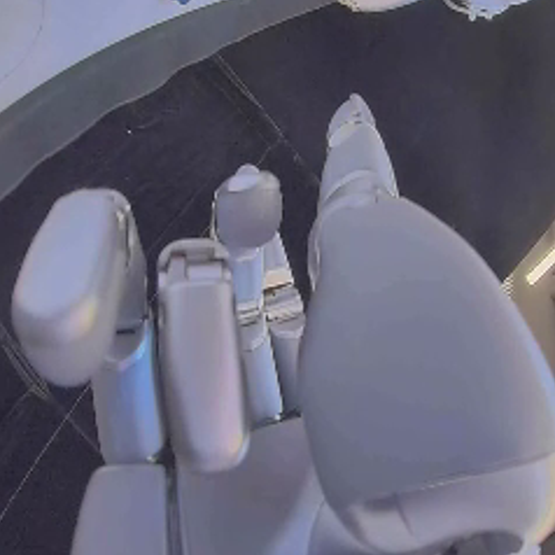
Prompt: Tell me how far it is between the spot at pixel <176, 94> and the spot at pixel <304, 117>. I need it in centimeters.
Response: About 38.2 cm.

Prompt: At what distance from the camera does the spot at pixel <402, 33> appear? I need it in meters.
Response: About 0.672 m.

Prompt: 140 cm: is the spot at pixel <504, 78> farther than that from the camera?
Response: Nope.

